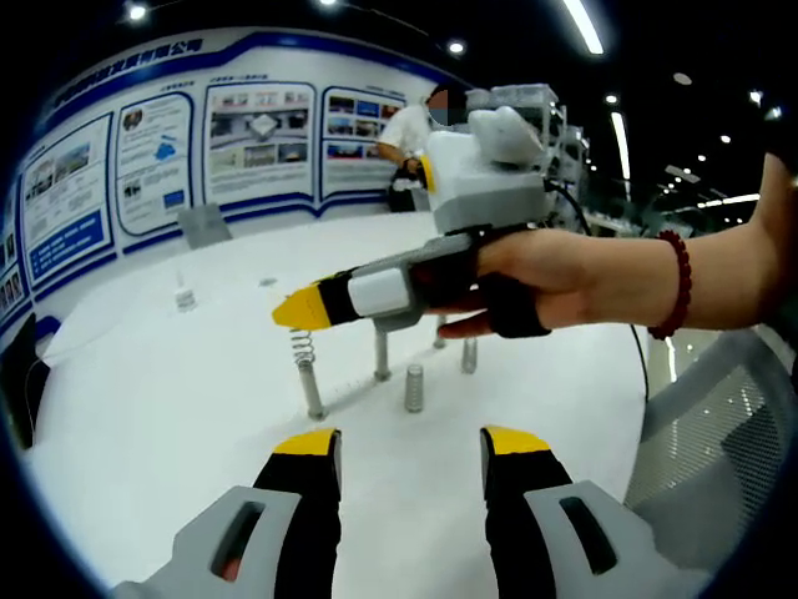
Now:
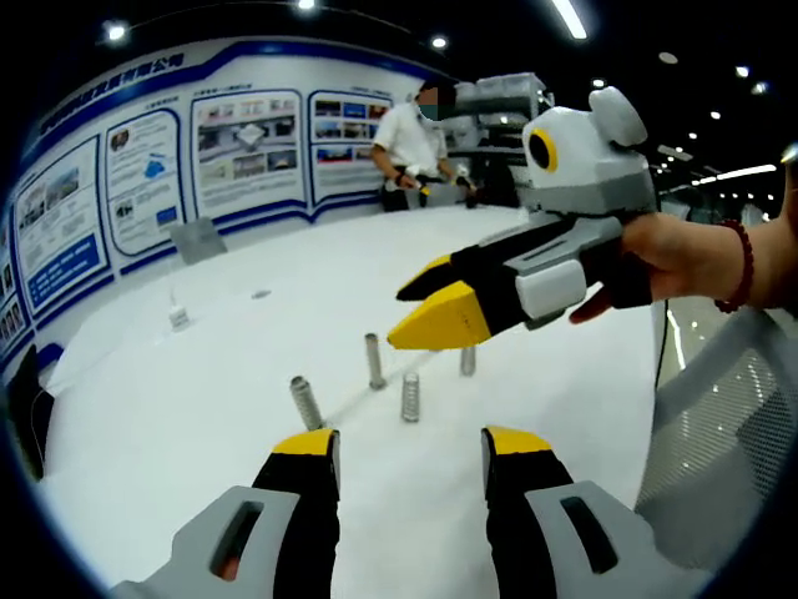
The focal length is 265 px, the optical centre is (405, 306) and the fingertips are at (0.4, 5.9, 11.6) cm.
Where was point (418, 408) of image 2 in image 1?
[420, 400]
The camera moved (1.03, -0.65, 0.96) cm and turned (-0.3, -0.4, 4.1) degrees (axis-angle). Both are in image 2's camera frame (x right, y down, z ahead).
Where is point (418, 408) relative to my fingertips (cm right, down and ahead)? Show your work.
In image 1: (420, 400)
Lens distortion: too large to triangulate
Depth by eye ≈ 21.4 cm
Right of the camera ≈ 1.1 cm
Down from the camera ≈ 8.7 cm
Offset = (right, down, depth) - fingertips = (1.1, 8.7, 21.4) - (0.4, 5.9, 11.6) = (0.7, 2.8, 9.8) cm
If I closed now, would that point be between the fingertips? no
